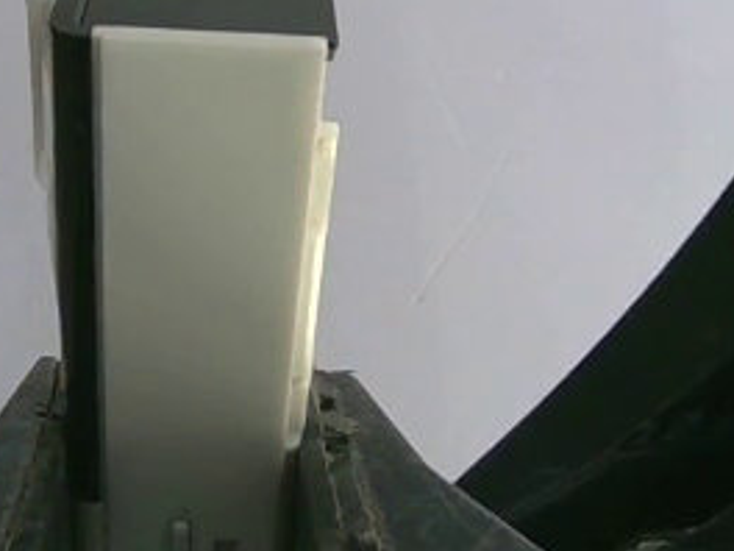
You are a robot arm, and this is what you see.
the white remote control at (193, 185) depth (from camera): 4 inches
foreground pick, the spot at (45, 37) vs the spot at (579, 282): the spot at (45, 37)
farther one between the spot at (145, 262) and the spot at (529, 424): the spot at (529, 424)
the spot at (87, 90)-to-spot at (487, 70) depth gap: 30 inches
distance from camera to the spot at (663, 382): 8 inches
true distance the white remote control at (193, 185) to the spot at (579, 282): 31 inches
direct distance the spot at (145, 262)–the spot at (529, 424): 4 inches
